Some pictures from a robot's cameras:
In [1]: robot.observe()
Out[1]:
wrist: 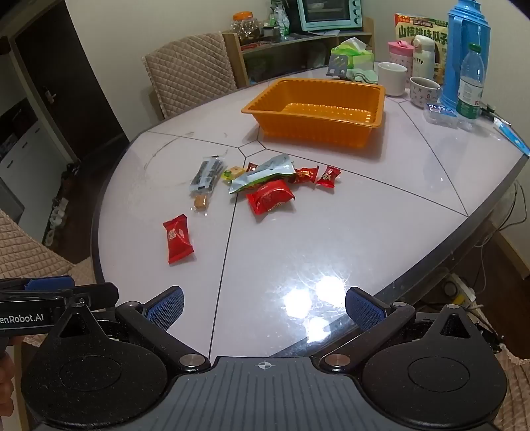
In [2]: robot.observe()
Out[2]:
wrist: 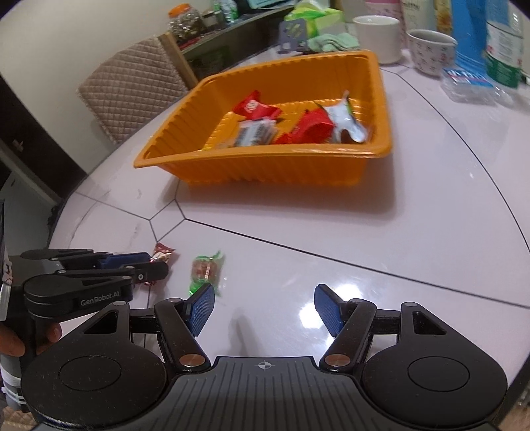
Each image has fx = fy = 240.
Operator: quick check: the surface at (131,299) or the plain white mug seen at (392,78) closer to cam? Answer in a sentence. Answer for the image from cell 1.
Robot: That would be the surface at (131,299).
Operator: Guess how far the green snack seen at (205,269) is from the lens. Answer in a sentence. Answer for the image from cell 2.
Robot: I'd say 21.0 centimetres.
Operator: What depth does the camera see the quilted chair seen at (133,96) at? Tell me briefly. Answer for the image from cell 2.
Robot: Around 87.5 centimetres.
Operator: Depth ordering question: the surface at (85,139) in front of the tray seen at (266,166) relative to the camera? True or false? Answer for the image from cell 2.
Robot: False
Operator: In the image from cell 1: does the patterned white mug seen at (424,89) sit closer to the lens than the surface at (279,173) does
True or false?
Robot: False
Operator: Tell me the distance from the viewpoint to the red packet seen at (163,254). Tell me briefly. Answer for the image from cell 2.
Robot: 25.0 centimetres or so.
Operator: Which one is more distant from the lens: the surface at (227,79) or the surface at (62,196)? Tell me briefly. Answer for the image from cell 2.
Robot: The surface at (62,196), I'd say.
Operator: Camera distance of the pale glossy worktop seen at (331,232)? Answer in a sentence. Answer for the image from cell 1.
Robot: The camera is 33.2 centimetres from the pale glossy worktop seen at (331,232).
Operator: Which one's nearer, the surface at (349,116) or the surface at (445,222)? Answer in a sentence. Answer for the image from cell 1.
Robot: That's the surface at (445,222).
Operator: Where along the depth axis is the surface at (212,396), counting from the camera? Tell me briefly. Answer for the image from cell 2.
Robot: 4.4 centimetres from the camera.
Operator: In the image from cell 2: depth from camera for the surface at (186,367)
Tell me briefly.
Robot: Approximately 5.4 centimetres.
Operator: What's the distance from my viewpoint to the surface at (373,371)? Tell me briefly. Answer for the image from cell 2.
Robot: Estimated at 5.0 centimetres.
